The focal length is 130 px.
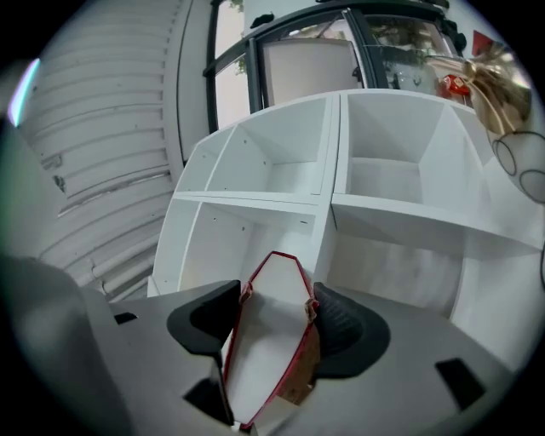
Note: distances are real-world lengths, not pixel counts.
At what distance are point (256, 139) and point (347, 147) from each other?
377 millimetres

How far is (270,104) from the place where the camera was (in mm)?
859

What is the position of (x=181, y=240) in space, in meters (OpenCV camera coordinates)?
(-0.460, 0.111, 0.553)

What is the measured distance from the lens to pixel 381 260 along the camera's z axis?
30.1 cm

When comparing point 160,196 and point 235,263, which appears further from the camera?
point 160,196

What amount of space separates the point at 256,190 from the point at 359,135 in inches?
16.23

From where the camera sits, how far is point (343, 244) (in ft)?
1.181

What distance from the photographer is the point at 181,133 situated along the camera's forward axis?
3.498 ft

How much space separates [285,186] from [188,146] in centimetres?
135.7

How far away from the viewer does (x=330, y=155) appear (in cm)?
18.3

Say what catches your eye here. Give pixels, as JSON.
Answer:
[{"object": "dark-framed window", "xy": [306, 65]}]

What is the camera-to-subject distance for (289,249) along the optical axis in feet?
1.439

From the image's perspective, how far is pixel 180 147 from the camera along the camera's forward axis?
112.8 cm

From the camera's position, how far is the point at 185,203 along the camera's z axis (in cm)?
55.2

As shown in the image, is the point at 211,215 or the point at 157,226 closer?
the point at 211,215

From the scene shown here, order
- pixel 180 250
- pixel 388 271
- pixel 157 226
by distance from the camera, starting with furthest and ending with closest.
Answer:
pixel 157 226, pixel 180 250, pixel 388 271

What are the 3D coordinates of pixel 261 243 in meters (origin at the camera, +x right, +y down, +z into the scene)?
(-0.051, 0.101, 0.496)

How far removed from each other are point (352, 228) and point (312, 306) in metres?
0.231
